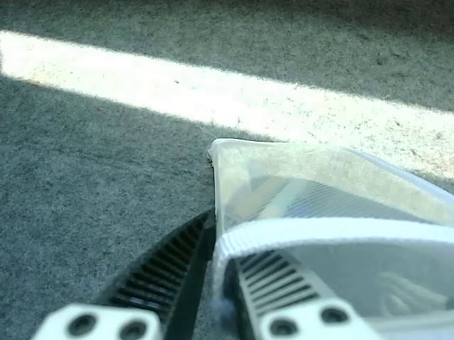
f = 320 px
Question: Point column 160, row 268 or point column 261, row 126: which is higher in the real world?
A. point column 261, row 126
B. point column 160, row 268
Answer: B

